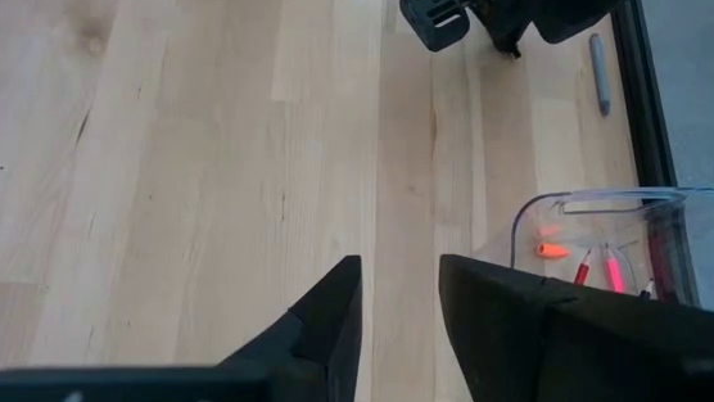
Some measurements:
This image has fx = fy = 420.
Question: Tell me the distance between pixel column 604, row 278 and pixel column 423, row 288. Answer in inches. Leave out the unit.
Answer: 6.1

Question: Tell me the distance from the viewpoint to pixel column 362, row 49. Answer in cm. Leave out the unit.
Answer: 38.8

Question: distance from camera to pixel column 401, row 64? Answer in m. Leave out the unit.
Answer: 0.387

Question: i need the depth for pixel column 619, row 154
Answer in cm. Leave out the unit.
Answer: 38.1

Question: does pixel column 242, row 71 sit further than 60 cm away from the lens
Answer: no

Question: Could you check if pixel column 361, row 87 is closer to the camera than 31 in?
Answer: yes

